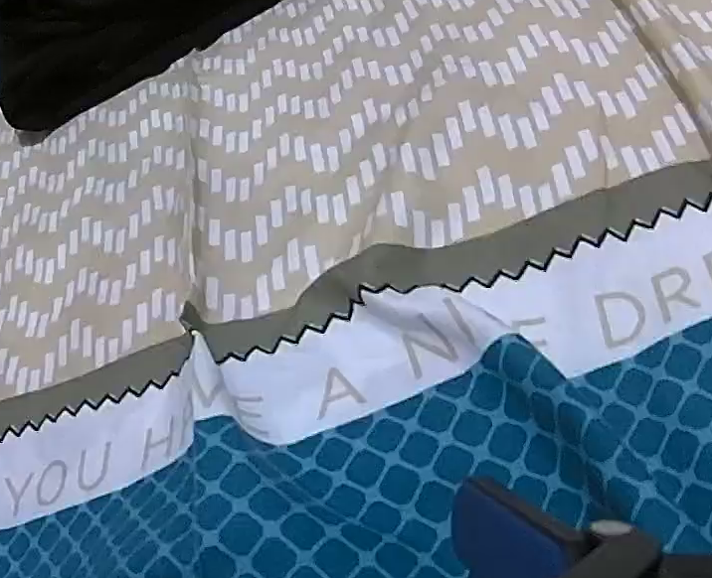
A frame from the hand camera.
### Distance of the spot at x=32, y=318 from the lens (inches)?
12.3 inches

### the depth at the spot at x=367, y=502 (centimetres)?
20.0 centimetres

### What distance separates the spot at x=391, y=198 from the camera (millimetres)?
269 millimetres

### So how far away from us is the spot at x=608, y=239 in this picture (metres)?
0.229 metres

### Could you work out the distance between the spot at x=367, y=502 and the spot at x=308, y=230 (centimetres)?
11.6 centimetres

